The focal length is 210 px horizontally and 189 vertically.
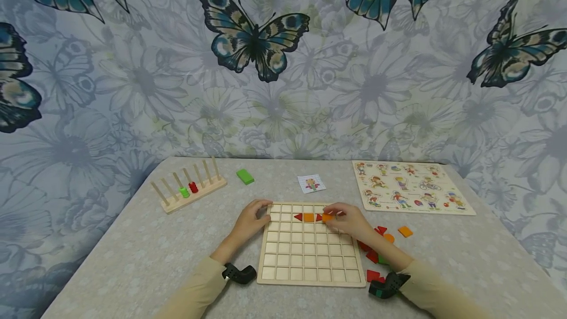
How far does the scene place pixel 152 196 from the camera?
0.600 meters

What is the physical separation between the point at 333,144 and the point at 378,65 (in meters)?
0.282

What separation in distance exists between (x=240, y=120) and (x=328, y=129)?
0.901 ft

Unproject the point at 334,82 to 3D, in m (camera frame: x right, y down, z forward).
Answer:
(0.115, -0.216, 0.546)

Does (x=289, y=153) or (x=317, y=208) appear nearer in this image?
(x=317, y=208)

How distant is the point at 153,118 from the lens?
63.2cm

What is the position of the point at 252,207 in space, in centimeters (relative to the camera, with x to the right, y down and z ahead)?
(-9.0, 13.4, 52.0)

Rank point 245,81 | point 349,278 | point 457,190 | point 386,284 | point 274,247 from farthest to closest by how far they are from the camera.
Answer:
point 457,190
point 245,81
point 274,247
point 349,278
point 386,284

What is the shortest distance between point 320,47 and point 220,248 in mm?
539

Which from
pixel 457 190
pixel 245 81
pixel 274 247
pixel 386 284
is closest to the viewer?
pixel 386 284

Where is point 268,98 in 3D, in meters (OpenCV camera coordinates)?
(-0.058, -0.178, 0.572)

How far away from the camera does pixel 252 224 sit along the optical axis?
49.0cm

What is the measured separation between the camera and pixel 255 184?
0.642 meters

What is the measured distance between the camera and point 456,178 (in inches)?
26.06

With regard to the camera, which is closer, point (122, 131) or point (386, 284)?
point (386, 284)

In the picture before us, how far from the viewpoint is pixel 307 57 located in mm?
512

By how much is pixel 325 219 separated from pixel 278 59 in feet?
1.466

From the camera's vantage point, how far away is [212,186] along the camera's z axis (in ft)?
2.054

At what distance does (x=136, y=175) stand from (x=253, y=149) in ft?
1.185

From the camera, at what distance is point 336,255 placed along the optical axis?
472mm

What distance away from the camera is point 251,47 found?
1.631 ft

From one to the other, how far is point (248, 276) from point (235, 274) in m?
0.026

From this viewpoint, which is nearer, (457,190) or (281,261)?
(281,261)
